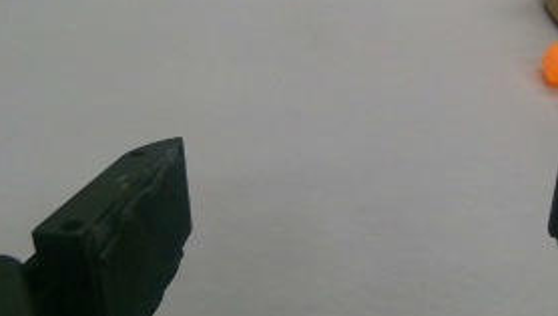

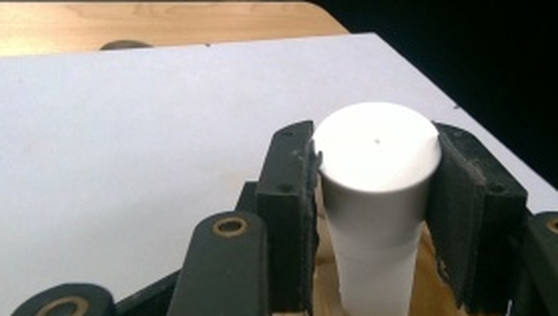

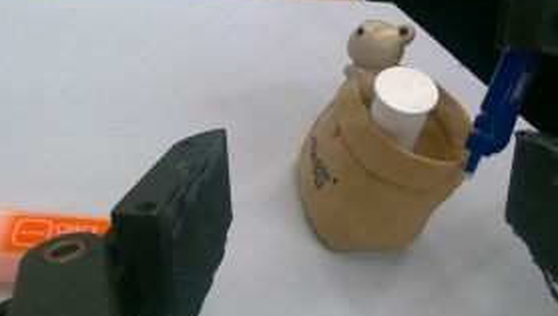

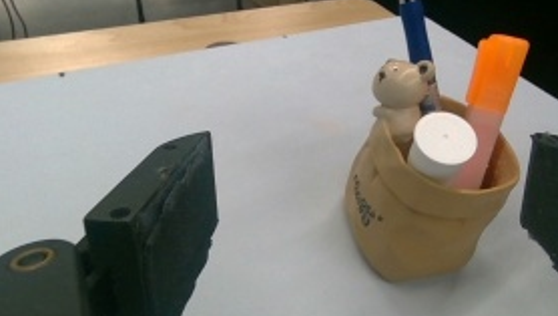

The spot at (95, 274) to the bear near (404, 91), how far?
~170 mm

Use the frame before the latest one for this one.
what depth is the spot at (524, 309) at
~239 mm

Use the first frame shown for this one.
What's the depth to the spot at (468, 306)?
~152 mm

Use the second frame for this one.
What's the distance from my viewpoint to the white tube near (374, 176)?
~96 mm

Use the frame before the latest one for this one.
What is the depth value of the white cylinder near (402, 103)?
~172 mm

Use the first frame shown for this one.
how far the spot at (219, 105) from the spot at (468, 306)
~145 mm

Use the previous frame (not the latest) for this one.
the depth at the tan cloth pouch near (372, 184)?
~194 mm

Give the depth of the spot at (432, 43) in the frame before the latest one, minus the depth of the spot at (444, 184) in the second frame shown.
384 mm

